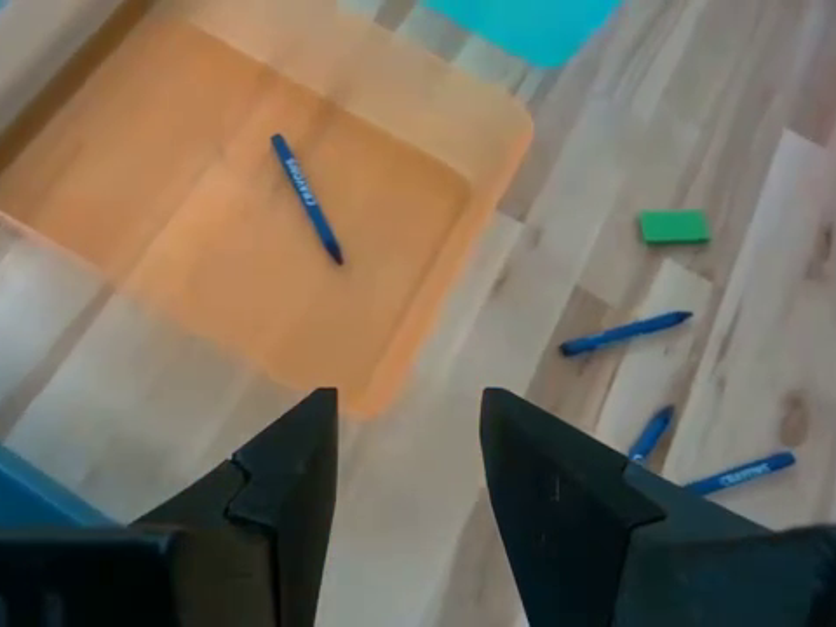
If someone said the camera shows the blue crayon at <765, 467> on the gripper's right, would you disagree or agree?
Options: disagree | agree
agree
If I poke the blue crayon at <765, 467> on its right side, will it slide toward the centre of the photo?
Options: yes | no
yes
